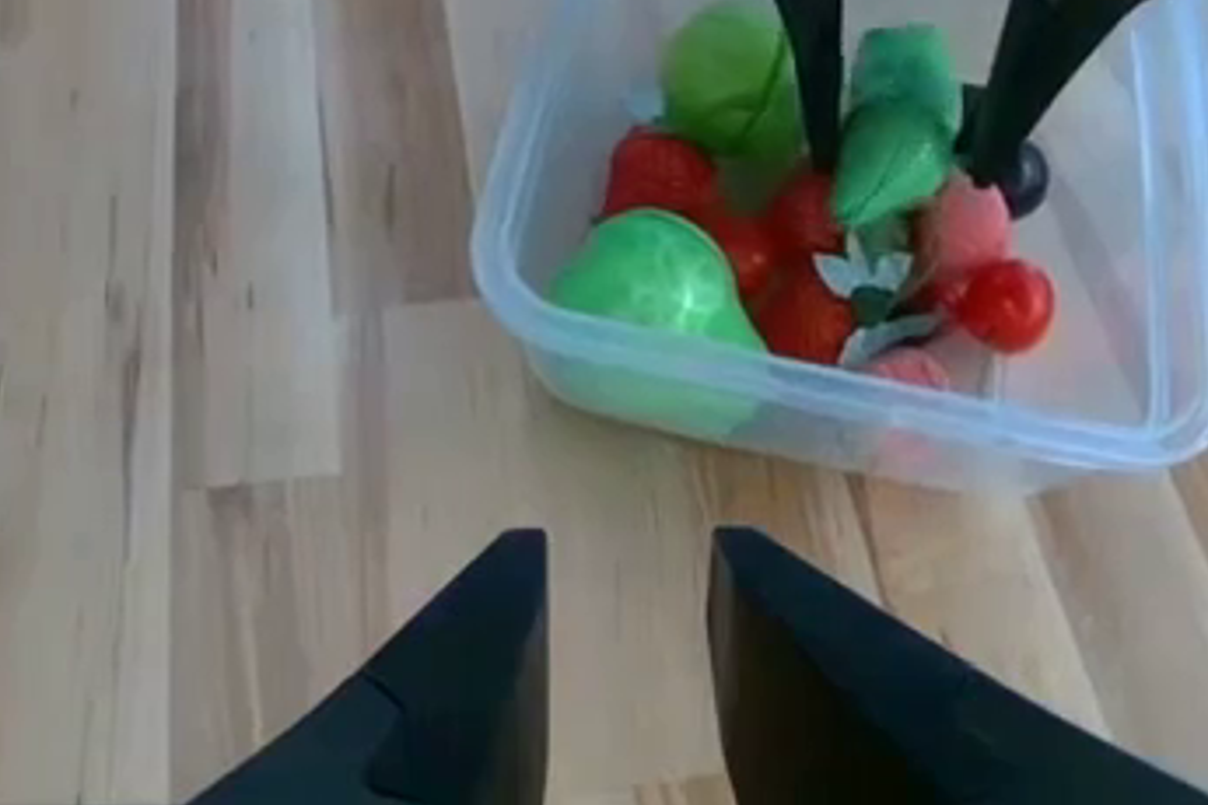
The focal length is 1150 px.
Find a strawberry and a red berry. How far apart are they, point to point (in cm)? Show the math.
Strawberry: at (660, 166), depth: about 32.0 cm
Red berry: at (999, 302), depth: about 30.7 cm
Difference across the image: about 9.8 cm
Depth difference = 32.0 - 30.7 = 1.3 cm
Total distance = sqrt(difference across the image^2 + depth difference^2) = sqrt(9.8^2 + 1.3^2) = 9.9 cm
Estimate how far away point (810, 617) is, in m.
0.08
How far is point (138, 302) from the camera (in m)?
0.31
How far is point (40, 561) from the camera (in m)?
0.27
